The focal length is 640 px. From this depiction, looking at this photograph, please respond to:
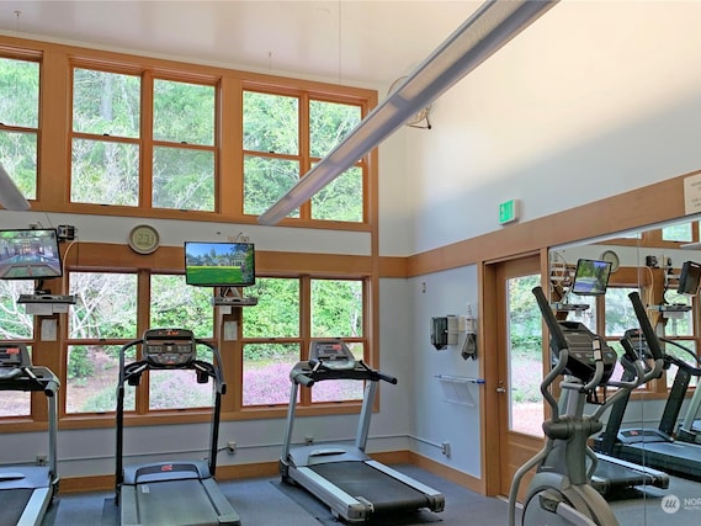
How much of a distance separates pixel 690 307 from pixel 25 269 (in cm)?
620

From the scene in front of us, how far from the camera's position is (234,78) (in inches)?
323

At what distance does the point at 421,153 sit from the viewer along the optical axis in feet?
27.6

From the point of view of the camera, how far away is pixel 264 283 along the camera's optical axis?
8.26 m

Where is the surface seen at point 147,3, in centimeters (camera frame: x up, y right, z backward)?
(263, -205, -654)

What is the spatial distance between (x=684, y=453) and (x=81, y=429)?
6.03 meters

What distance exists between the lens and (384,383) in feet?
27.9

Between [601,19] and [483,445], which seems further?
[483,445]

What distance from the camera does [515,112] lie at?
638 centimetres

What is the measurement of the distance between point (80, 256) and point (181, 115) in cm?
214

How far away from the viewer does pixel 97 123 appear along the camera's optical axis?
7.75 metres

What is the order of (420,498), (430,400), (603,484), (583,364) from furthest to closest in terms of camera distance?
(430,400)
(420,498)
(603,484)
(583,364)

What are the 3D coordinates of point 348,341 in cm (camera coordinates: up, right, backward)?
(-105, -3, -856)

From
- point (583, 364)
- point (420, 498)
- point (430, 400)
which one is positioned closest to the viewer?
point (583, 364)

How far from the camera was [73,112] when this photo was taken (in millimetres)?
7659

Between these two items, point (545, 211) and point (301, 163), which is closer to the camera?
point (545, 211)

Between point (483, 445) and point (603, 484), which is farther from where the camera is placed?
point (483, 445)

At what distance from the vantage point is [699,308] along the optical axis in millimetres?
4253

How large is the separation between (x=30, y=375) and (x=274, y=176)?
375cm

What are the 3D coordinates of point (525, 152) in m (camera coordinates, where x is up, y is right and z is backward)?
(1.07, 1.69, -6.21)

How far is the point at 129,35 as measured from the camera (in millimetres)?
7387

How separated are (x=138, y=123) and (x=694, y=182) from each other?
20.3ft

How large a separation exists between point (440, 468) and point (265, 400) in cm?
230
